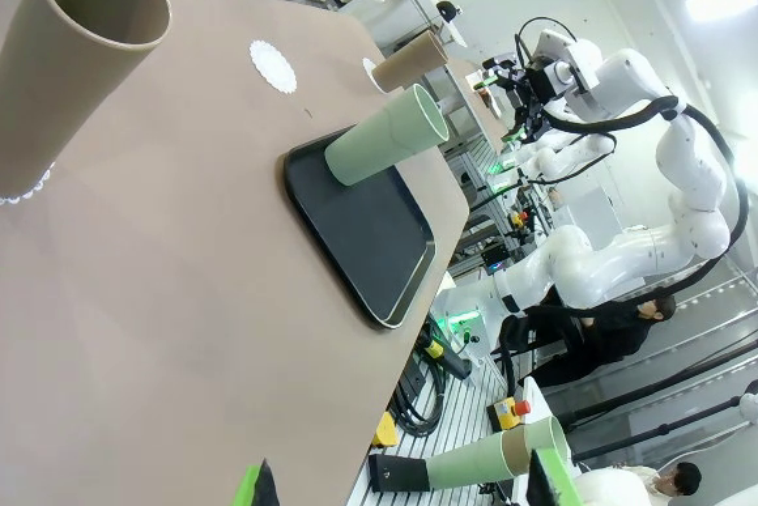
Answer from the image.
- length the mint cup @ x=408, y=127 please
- approximately 17.1 centimetres
